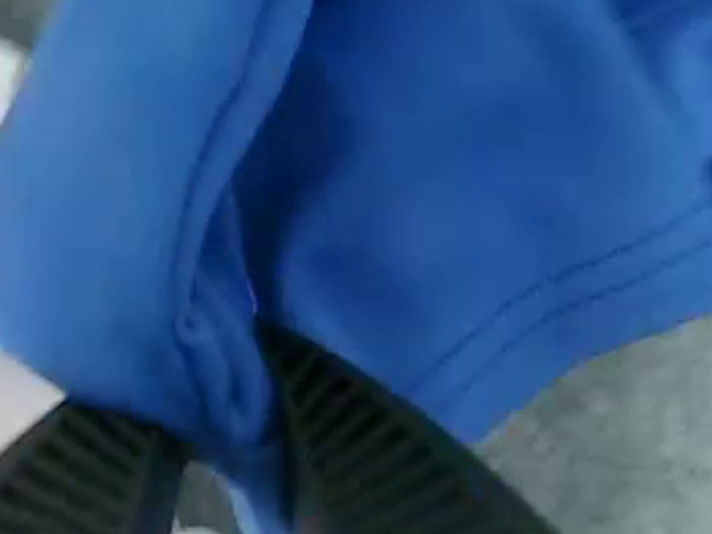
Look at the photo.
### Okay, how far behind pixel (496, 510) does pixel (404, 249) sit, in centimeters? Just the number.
6.3

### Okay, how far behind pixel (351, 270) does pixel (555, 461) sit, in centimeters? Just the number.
8.9

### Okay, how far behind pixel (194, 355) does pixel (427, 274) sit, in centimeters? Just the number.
4.6

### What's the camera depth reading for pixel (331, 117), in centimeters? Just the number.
15.7

